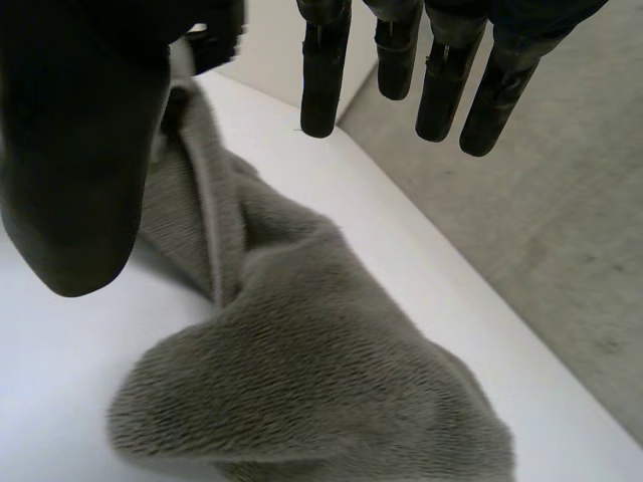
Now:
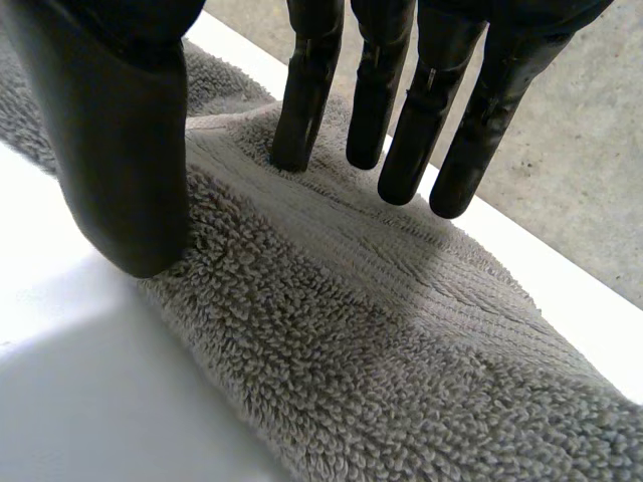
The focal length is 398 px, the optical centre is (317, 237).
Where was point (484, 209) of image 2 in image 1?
[558, 371]
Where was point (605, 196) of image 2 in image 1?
out of view
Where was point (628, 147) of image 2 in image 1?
out of view
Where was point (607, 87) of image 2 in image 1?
out of view
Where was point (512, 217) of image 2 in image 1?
[588, 387]
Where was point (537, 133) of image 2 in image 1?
[623, 317]
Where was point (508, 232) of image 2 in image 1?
[576, 400]
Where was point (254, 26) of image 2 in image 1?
[396, 169]
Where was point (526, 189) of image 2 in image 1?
[606, 365]
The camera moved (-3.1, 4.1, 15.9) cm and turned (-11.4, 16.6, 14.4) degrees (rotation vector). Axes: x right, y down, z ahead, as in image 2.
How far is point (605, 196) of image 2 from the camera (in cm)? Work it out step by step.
Same point in image 1: out of view, so can't triangulate
Estimated depth ~ 53.0 cm
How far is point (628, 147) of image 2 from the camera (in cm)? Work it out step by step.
Same point in image 1: out of view, so can't triangulate
Estimated depth ~ 50.8 cm
